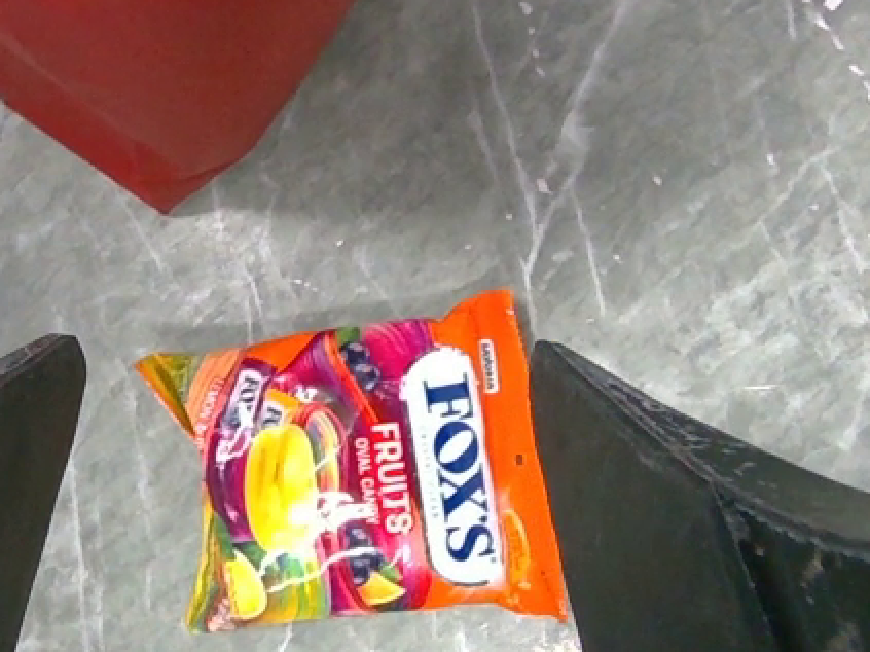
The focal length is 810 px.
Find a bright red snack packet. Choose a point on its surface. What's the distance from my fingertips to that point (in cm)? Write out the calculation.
Where the fingertips would meet: pixel (341, 364), depth ≈ 14.9 cm
Bright red snack packet: pixel (375, 478), depth ≈ 33.3 cm
Ahead = object depth - fingertip depth = 33.3 - 14.9 = 18.4 cm
Right of the fingertips ≈ 1.5 cm
Down from the fingertips ≈ 7.0 cm
Distance = √(ahead² + right² + down²) = √(18.4² + 1.5² + 7.0²) = 19.7 cm
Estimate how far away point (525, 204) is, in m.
0.362
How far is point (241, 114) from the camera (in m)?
0.281
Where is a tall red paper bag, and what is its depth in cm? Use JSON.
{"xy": [147, 21], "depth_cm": 18.7}
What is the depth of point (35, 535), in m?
0.129
